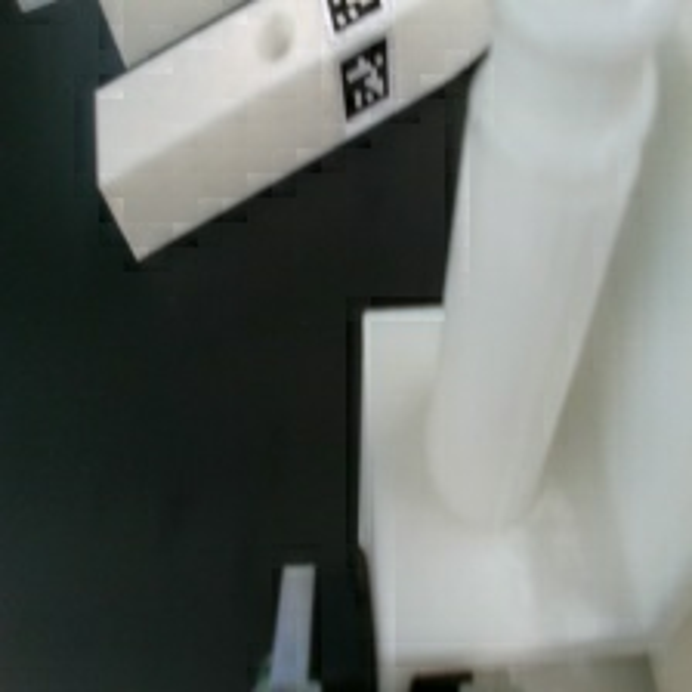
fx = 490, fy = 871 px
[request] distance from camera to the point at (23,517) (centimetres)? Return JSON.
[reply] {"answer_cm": 18.8}
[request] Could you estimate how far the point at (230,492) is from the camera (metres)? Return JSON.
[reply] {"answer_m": 0.180}
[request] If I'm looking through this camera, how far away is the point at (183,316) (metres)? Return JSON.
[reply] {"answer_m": 0.204}
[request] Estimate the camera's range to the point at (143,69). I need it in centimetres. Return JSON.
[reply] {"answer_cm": 20.3}
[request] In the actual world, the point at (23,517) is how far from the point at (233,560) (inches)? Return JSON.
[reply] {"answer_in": 3.4}
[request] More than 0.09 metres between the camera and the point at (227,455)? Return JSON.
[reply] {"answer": true}
